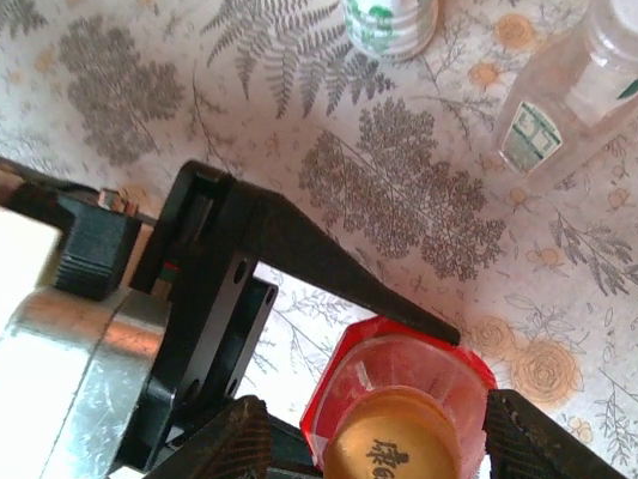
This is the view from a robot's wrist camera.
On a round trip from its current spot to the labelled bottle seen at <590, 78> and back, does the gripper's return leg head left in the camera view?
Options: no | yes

yes

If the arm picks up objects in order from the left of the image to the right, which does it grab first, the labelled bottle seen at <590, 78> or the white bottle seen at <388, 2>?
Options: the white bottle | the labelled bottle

the white bottle

